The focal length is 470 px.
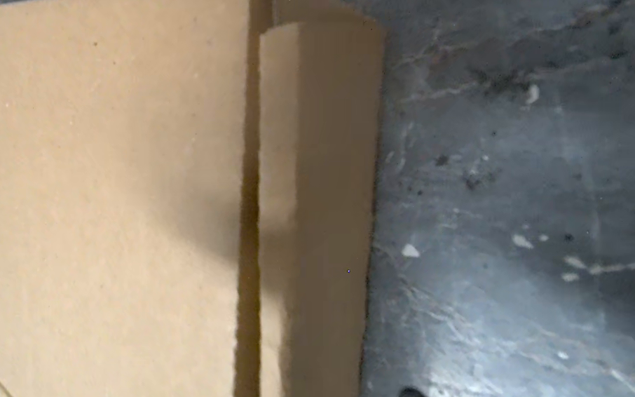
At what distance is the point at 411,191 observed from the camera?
14.4 cm

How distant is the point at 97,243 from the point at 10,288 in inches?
2.92

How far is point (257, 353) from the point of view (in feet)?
0.401

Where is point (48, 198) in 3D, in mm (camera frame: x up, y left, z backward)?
(-1, 96, -153)

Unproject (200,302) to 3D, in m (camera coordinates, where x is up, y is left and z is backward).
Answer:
(-0.025, 0.031, -0.122)

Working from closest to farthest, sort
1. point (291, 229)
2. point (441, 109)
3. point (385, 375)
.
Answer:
point (291, 229)
point (441, 109)
point (385, 375)

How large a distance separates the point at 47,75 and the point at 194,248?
0.083 metres

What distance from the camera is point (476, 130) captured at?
5.22 inches

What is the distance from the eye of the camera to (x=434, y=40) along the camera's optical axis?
0.434ft

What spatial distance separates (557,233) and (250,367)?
77 mm

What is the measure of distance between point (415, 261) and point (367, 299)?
20 millimetres

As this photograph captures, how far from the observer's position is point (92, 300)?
14.7cm

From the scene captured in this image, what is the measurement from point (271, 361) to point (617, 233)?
0.261ft

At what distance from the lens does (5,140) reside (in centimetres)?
16.5

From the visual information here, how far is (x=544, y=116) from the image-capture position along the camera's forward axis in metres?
0.125

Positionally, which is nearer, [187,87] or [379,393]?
[187,87]

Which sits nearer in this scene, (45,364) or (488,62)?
(488,62)

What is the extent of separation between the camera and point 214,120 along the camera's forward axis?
0.111 meters

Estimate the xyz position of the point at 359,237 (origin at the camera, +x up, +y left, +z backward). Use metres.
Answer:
(-0.010, -0.010, -0.143)

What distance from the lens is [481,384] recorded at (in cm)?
14.5

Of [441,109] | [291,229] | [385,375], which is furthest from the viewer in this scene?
[385,375]

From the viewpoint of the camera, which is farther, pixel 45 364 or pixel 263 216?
pixel 45 364

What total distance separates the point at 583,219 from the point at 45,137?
15.5cm
